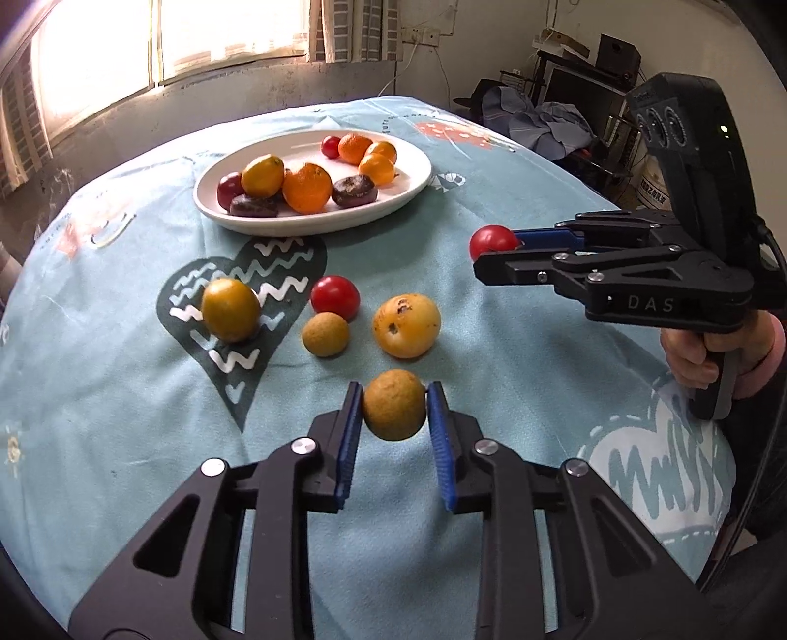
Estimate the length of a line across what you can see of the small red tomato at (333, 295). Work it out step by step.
True size ≈ 3.1 cm
Opposite edges: (312, 290), (359, 302)
Apparent size = √((359 - 312)² + (302 - 290)²) = 49 px
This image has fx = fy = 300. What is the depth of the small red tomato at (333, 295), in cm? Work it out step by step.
Depth = focal length · true size / apparent size = 300 · 3.1 / 49 = 19.0 cm
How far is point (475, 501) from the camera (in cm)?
6.1
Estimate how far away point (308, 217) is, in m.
0.206
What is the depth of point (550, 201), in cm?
31.5
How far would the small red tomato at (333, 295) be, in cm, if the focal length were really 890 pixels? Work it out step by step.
Depth = focal length · true size / apparent size = 890 · 3.1 / 49 = 56.3 cm
